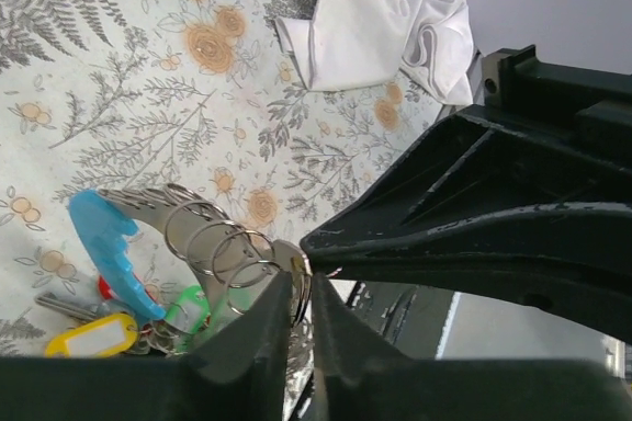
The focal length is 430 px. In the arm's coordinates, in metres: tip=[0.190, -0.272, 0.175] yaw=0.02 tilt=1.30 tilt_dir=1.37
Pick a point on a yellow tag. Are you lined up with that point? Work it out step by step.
Yellow tag: at (110, 336)
Going straight down, the gripper lands at: (152, 318)
Gap right in the picture ≈ -0.021 m
Gap up in the picture ≈ -0.011 m
Picture right, in the arm's axes = (cos(yaw), sin(yaw)) = (cos(0.02), sin(0.02)) = (1.000, 0.020)
Picture up, in the arm's axes = (-sin(yaw), cos(yaw)) = (-0.020, 1.000)
Move = gap right × picture right + gap up × picture up = -0.021 × (1.000, 0.020) + (-0.011) × (-0.020, 1.000) = (-0.021, -0.011) m
New position = tip + move = (0.190, -0.272) + (-0.021, -0.011) = (0.169, -0.283) m
Length of the move = √((-0.021)² + (-0.011)²) = 0.024 m
Lined up (within 0.02 m)? 0.024 ≥ 0.02, so no
